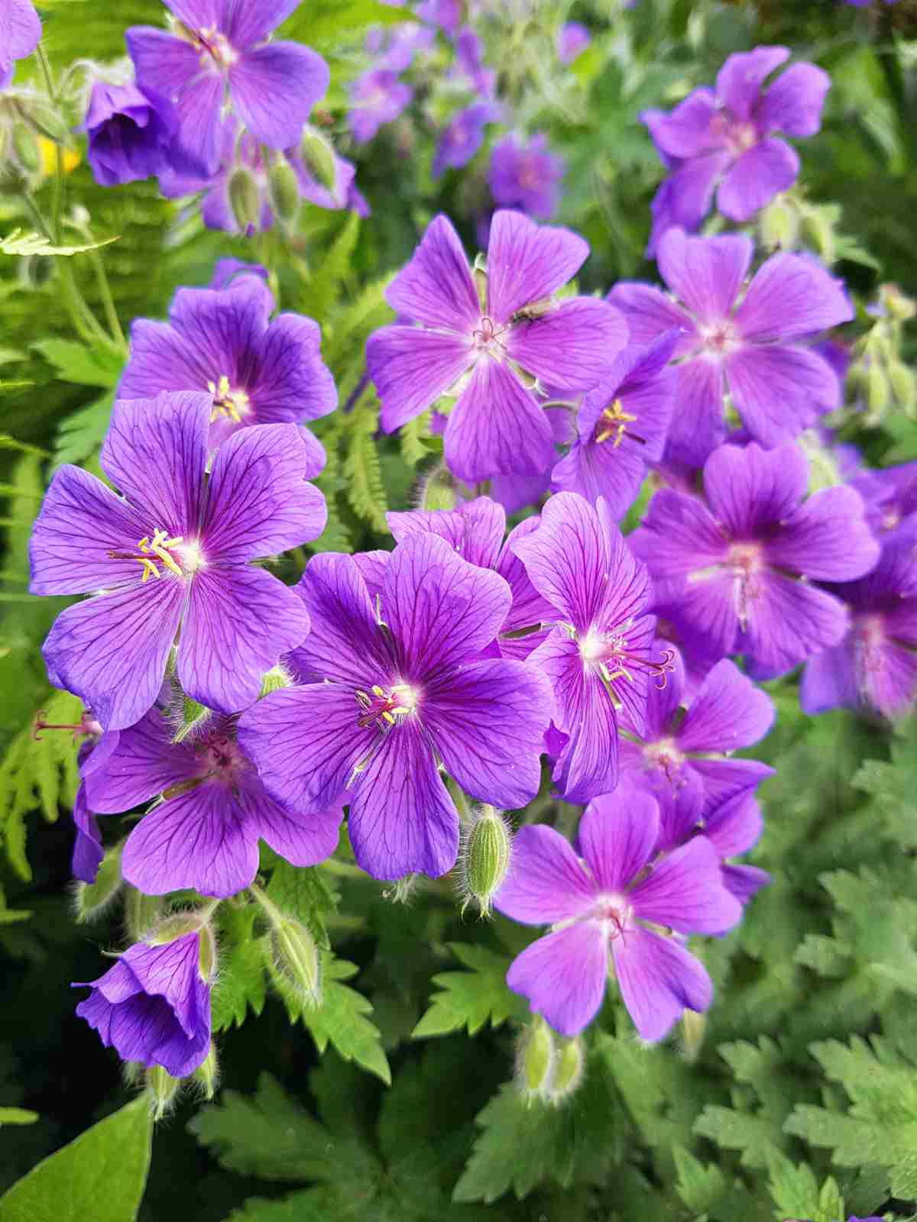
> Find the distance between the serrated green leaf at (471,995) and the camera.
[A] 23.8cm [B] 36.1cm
A
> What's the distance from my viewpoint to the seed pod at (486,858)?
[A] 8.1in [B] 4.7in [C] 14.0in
A
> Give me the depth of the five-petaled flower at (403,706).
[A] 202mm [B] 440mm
A
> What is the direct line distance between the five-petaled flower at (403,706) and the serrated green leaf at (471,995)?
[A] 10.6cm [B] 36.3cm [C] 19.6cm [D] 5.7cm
D
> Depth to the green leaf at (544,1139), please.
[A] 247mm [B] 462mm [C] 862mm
A
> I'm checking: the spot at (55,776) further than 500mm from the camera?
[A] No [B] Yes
A
